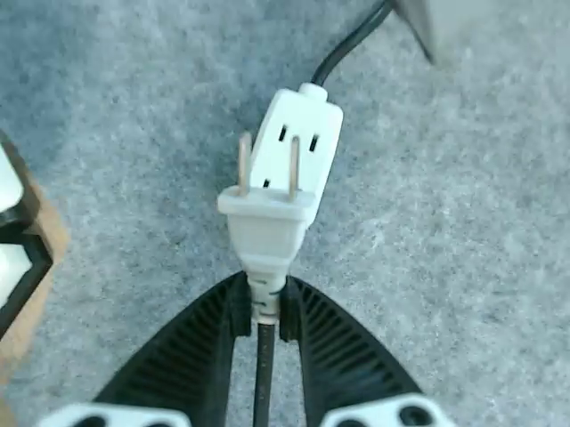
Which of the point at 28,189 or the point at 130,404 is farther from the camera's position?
the point at 28,189

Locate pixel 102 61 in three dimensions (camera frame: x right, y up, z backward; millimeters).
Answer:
(-80, 64, -169)

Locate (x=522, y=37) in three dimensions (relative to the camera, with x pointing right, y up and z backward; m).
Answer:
(0.105, 0.081, -0.185)

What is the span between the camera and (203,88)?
0.170 m

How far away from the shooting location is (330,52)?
177mm

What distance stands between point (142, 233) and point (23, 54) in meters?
0.090

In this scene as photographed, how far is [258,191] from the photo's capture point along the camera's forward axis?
0.110 m

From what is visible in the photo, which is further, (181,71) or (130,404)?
(181,71)

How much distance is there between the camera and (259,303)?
0.125 m

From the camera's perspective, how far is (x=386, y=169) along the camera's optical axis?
6.82 inches

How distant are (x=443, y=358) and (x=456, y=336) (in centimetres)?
1.0

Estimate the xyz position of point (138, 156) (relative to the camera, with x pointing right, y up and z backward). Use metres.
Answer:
(-0.064, 0.024, -0.165)

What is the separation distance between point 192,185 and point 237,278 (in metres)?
0.057

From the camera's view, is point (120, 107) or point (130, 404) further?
point (120, 107)

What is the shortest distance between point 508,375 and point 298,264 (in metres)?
0.099

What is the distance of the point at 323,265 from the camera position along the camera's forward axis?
0.546 feet

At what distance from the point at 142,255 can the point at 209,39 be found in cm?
9.6

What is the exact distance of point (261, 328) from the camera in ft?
0.416

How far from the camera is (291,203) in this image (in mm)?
105

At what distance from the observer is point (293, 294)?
0.120 metres

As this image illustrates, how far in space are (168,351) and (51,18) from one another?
0.156 metres
